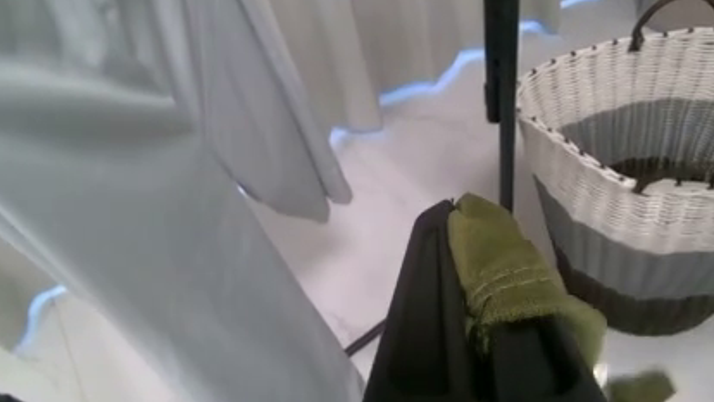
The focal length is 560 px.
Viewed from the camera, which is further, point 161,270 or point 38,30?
point 161,270

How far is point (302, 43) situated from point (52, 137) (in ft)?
3.099

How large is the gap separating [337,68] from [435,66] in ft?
1.046

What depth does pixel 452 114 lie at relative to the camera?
4.913 ft

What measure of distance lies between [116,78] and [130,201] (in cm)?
9.0

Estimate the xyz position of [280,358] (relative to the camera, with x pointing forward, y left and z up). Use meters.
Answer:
(0.607, 0.081, -0.171)

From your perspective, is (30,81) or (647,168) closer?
(30,81)

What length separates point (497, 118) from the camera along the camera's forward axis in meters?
0.829

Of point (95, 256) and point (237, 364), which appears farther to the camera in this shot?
point (237, 364)

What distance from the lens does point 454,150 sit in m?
1.413

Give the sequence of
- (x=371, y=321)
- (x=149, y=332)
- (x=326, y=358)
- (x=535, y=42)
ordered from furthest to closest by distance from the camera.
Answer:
(x=535, y=42) > (x=371, y=321) > (x=326, y=358) > (x=149, y=332)

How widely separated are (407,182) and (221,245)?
88.2 centimetres

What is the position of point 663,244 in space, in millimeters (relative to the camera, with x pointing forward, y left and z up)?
(761, -440, -61)

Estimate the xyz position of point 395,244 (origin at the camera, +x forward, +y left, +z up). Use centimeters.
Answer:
(126.0, -9.1, -9.9)

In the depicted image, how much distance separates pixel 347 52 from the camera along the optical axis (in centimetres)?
132.9

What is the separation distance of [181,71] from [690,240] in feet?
2.253

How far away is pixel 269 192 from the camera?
69.7 cm

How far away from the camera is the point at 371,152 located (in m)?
1.467

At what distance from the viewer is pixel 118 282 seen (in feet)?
1.358

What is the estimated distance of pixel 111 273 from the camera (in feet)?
1.345

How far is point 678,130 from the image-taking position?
984mm

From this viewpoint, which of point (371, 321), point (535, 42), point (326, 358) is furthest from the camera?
point (535, 42)

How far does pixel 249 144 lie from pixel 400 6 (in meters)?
0.867
